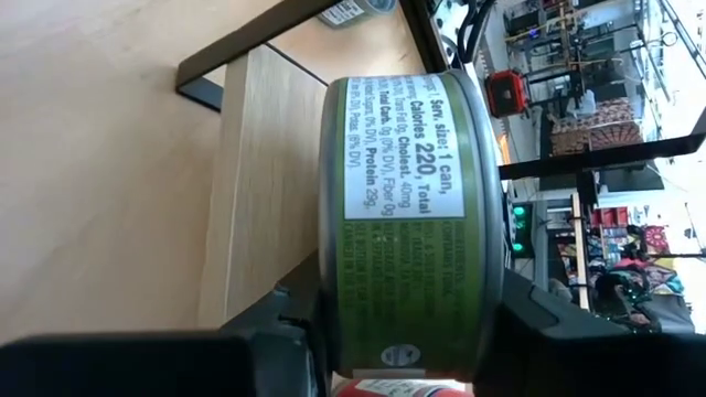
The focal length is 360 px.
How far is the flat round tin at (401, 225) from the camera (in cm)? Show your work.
Physical span ~ 3.5 cm
Opposite edges: (318, 225), (503, 226)
Span in pixels = sqrt((503 - 318)**2 + (226 - 225)**2) = 185 px
Depth = focal length * physical span / span in pixels = 360 * 3.5 / 185 = 6.8 cm
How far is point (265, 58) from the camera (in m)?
0.124
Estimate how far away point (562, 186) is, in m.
3.664
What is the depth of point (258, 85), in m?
0.119
